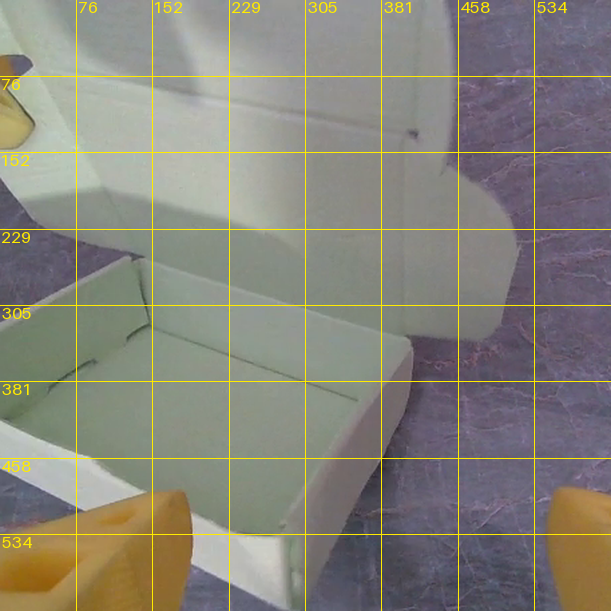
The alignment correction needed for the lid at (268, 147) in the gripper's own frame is 1.2 inches to the left and 1.9 inches up.
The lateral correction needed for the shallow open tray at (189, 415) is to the left.
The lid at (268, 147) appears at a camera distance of 6.5 inches.
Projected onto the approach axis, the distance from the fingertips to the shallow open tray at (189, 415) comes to 4.9 inches.
